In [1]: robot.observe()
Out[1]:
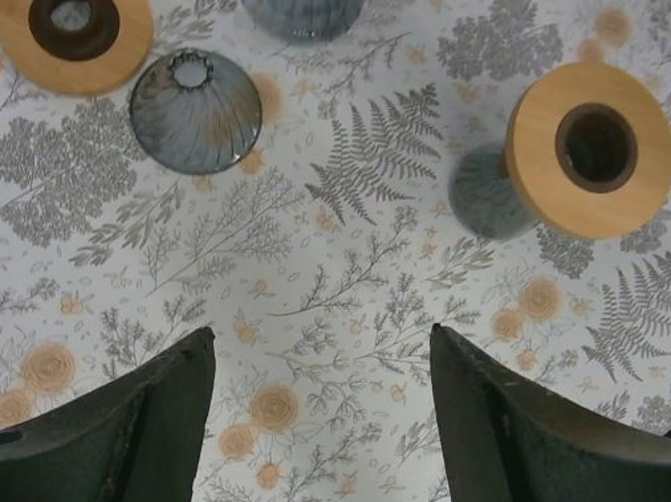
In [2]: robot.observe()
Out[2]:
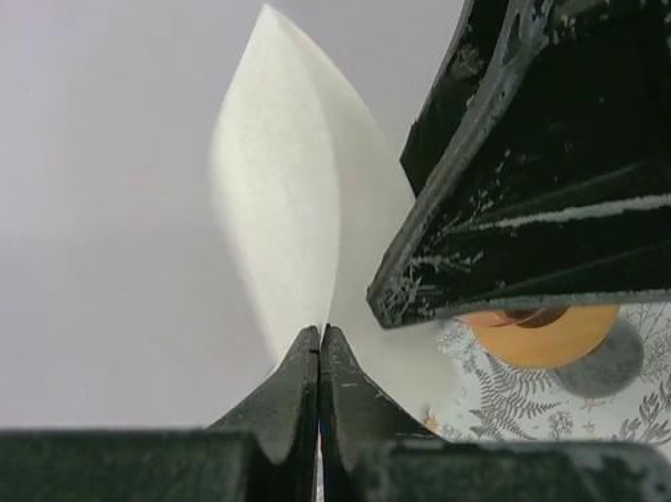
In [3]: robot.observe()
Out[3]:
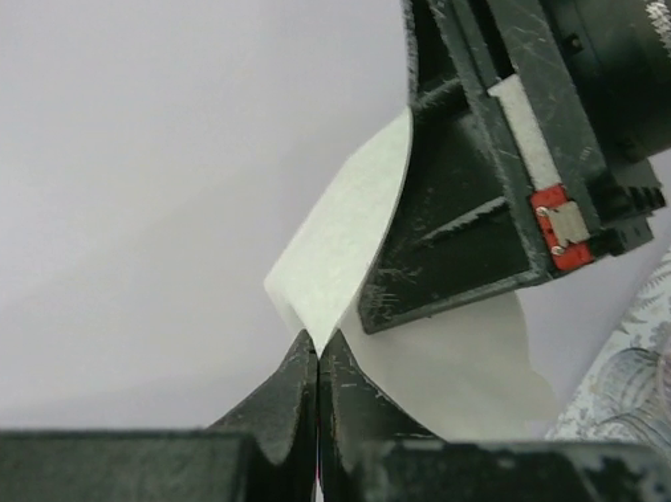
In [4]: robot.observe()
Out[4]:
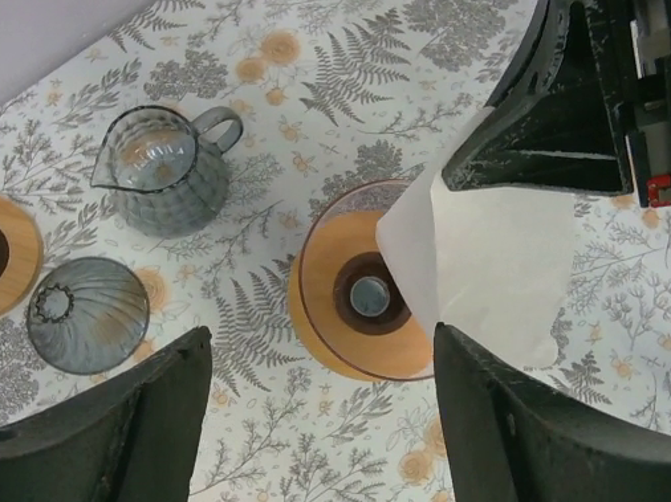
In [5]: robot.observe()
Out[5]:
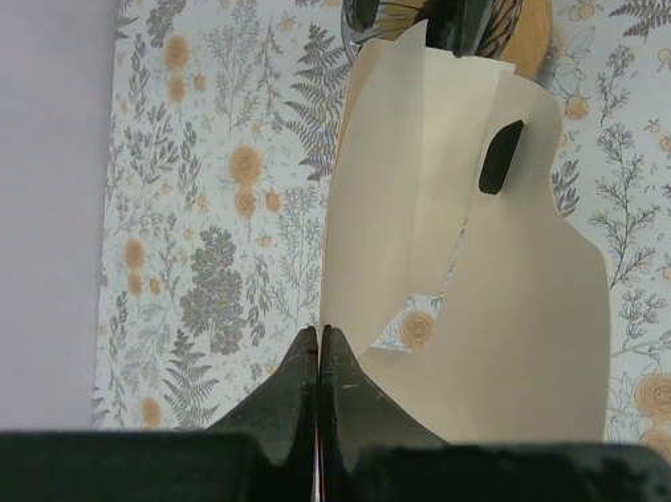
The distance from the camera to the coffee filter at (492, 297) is 7.4 inches.
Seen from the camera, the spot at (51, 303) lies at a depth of 26.5 inches.
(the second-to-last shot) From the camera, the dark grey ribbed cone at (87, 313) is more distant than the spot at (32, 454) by 16.1 inches.
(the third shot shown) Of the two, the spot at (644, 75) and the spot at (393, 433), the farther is the spot at (644, 75).
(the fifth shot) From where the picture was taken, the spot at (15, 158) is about 23.8 inches away.
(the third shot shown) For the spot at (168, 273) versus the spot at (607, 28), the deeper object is the spot at (168, 273).
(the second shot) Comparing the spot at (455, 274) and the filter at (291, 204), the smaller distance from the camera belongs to the spot at (455, 274).
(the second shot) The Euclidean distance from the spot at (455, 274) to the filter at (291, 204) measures 2.2 inches.
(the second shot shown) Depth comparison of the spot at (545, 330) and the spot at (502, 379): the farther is the spot at (502, 379).
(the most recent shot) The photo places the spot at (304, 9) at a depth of 21.0 inches.
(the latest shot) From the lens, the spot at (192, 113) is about 24.3 inches away.
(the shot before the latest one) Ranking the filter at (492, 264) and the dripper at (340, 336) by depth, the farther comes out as the dripper.
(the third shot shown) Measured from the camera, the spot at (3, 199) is 24.2 inches away.
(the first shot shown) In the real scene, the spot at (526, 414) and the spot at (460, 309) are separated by 15.5 inches, point to point.
